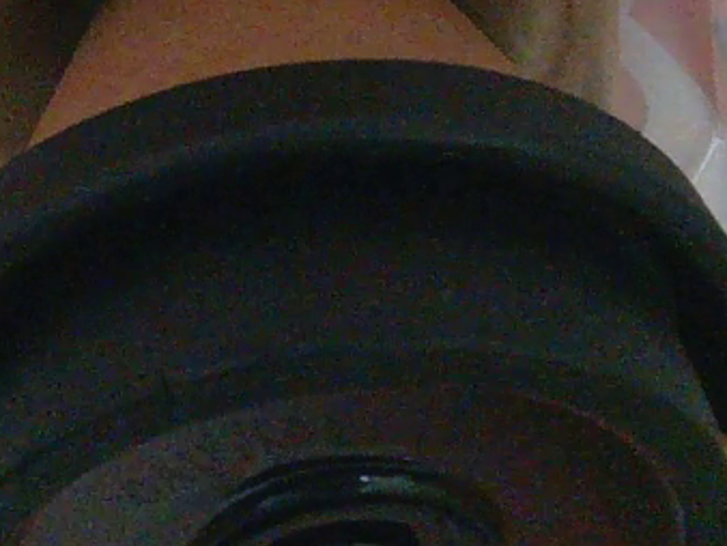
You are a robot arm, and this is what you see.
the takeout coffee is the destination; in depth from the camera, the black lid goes farther
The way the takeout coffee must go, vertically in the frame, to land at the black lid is down.
